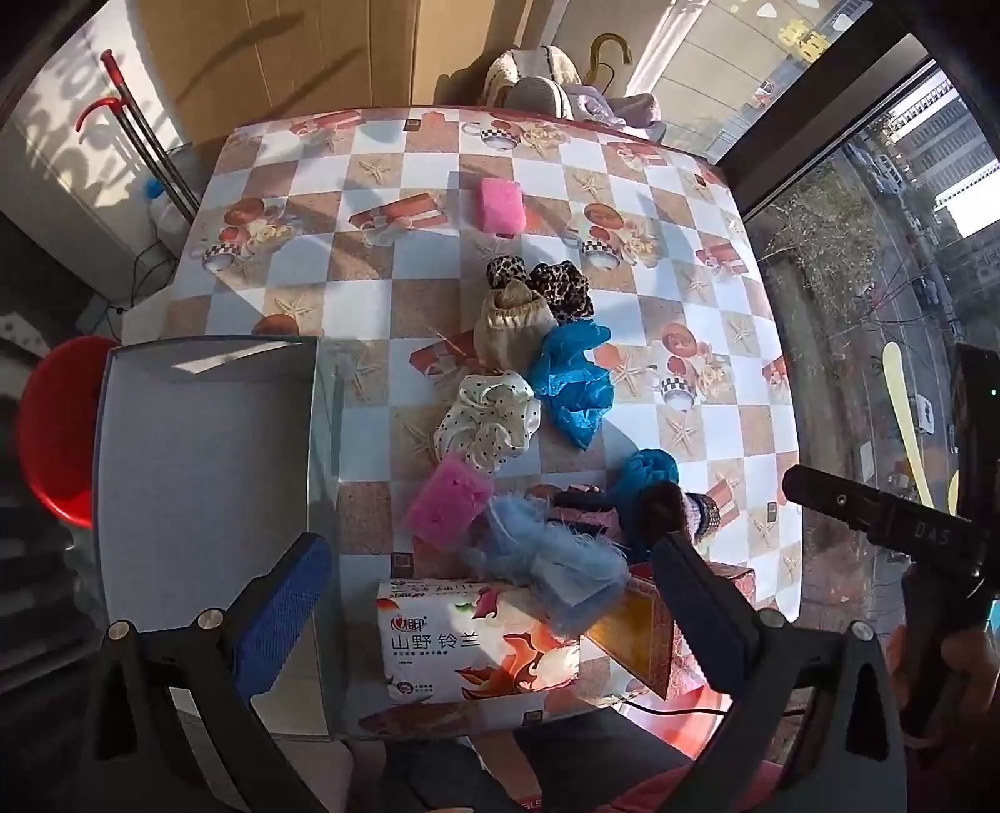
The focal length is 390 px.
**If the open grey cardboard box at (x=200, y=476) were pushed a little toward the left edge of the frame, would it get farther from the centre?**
yes

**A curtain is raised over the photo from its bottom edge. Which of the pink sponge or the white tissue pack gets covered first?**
the white tissue pack

